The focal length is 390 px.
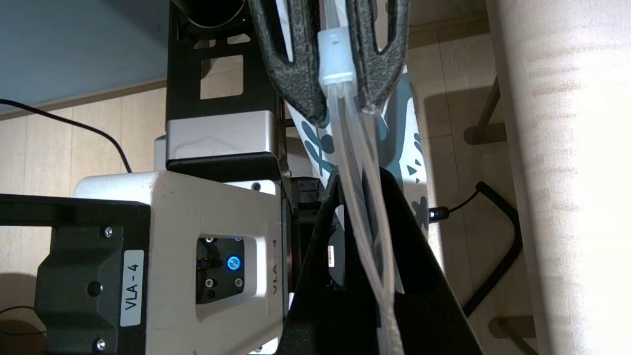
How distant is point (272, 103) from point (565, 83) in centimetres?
33.3

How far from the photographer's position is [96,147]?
1354 millimetres

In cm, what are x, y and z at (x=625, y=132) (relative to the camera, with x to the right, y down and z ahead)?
(17.1, -2.5, 20.5)

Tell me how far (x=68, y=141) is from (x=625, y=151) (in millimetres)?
1604

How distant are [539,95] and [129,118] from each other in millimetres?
1352

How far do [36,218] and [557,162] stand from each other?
0.280 metres

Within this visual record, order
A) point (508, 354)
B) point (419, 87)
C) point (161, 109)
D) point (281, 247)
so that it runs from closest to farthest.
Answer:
point (281, 247) → point (508, 354) → point (419, 87) → point (161, 109)

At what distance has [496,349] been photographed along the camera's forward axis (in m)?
0.862

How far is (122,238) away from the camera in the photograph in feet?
0.702

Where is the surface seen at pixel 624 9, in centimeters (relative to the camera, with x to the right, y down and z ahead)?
(17.7, -9.6, 21.3)

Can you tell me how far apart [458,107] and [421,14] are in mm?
295

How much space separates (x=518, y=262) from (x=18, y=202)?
37.90 inches

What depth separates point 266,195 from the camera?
0.433 metres

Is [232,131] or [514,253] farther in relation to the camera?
[514,253]

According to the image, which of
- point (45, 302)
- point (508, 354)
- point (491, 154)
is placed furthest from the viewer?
point (491, 154)

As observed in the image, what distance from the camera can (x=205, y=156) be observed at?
1.590 ft

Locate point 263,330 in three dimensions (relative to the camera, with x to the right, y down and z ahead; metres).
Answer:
(-0.053, 0.155, 0.388)

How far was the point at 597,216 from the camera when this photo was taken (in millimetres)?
205

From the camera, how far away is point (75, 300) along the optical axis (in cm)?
20.7

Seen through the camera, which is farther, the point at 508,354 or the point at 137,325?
the point at 508,354

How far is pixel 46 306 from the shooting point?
0.690 ft

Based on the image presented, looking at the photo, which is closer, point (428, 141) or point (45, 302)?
point (45, 302)

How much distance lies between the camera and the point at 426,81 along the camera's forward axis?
105.5cm
